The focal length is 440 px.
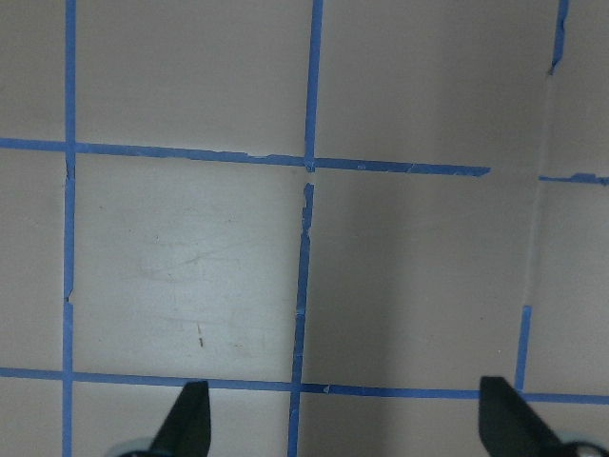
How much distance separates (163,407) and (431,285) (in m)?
0.315

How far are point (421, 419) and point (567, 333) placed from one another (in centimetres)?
18.3

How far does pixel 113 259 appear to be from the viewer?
17.89 inches

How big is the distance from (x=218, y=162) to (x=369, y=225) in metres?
0.168

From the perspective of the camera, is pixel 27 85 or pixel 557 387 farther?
pixel 557 387

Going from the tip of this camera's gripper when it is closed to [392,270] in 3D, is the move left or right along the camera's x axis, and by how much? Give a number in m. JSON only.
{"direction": "right", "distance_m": 0.076}

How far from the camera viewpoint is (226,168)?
0.447m

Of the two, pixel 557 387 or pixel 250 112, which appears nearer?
pixel 250 112

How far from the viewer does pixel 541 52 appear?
441 millimetres

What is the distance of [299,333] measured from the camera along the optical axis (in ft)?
1.532

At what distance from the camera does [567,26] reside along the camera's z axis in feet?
1.439

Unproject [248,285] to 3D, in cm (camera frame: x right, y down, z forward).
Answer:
(-6.3, 6.0, 46.0)

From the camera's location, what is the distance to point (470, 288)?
0.466m

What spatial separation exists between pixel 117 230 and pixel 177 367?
15.6 centimetres

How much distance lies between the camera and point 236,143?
1.458 ft

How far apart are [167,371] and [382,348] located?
0.753 ft

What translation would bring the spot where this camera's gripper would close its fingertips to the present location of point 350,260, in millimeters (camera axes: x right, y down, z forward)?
(32, -24, 299)

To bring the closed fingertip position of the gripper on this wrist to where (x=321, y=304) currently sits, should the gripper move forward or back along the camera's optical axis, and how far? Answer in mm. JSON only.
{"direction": "forward", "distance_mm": 304}

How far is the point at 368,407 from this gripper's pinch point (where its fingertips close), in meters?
0.350

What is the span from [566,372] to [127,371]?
0.474 meters

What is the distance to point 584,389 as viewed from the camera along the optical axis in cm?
48.1

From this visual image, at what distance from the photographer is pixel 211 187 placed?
44.9cm

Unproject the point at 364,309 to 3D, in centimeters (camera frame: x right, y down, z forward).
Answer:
(6.0, 8.7, 46.6)

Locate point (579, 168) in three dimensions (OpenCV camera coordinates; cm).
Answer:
(28.0, -6.2, 45.4)
